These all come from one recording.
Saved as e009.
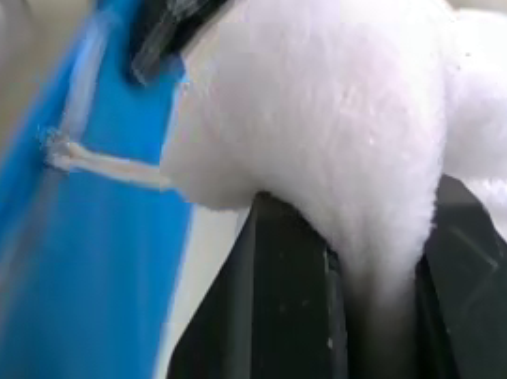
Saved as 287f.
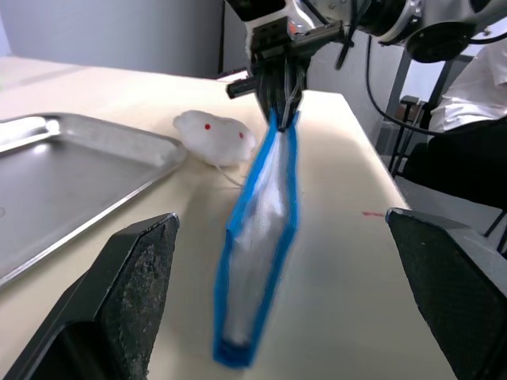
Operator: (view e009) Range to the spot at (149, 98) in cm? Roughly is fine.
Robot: Estimated at 19 centimetres.
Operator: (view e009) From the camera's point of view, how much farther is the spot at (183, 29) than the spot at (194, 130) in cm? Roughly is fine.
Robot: Close to 10 centimetres.
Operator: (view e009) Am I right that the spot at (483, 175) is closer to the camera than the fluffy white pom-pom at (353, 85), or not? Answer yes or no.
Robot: No.
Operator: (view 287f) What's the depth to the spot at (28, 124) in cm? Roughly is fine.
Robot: Its depth is about 34 centimetres.
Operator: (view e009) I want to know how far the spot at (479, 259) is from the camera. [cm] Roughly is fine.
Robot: About 7 centimetres from the camera.
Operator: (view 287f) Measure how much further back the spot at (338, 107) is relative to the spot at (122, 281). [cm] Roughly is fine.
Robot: by 52 centimetres
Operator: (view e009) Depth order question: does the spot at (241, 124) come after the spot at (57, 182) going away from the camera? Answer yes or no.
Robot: No.
